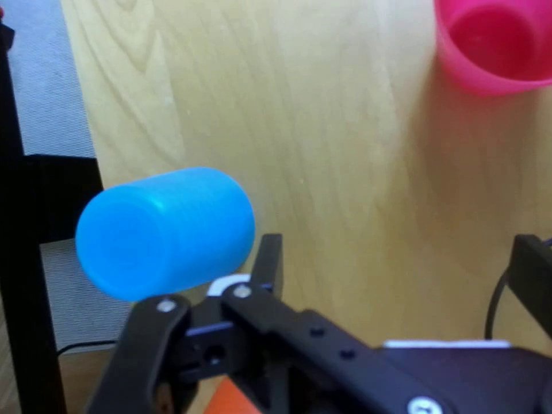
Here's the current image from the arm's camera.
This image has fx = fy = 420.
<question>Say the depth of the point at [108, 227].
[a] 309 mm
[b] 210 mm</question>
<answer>b</answer>
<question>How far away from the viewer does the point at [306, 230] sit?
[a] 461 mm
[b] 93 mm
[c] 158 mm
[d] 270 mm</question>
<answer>d</answer>
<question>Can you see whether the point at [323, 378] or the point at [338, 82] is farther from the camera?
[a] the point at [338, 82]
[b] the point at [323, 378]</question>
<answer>a</answer>
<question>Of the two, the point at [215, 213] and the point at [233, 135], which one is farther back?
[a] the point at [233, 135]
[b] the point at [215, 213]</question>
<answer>a</answer>
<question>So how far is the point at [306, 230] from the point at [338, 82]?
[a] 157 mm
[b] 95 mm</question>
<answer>b</answer>
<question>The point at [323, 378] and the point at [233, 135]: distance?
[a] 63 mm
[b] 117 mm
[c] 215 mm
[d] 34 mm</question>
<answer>c</answer>
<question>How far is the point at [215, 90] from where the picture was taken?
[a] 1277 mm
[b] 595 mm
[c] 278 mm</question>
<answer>c</answer>
